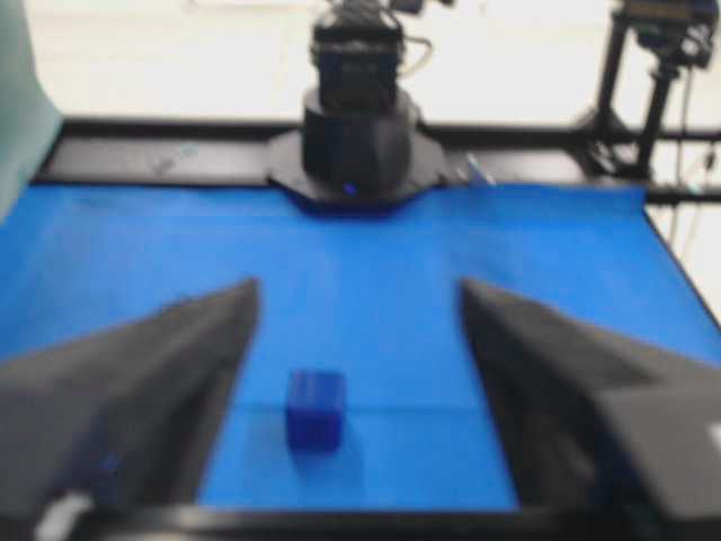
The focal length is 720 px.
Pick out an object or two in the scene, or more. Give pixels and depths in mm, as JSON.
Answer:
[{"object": "blue block", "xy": [316, 409], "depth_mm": 473}]

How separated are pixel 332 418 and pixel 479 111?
1.934 metres

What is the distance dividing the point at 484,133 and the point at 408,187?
0.703 ft

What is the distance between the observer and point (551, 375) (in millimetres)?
102

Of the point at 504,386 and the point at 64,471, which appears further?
the point at 504,386

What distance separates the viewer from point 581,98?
93.57 inches

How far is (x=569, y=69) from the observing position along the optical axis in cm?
262.4

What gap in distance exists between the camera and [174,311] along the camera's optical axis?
132 mm

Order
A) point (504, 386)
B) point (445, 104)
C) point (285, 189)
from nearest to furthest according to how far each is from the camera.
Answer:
point (504, 386) < point (285, 189) < point (445, 104)

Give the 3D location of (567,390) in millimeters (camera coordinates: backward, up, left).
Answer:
(-97, -17, -30)

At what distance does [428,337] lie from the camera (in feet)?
1.978

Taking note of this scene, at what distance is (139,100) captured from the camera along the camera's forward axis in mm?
2647

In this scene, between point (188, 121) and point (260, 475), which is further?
point (188, 121)

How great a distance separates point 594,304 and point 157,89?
2.412m

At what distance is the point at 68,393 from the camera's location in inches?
3.66

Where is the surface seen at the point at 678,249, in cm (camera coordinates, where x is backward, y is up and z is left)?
(-75.0, 1.7, -34.7)

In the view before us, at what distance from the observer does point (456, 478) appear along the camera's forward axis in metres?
0.476

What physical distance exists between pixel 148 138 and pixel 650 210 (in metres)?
0.618
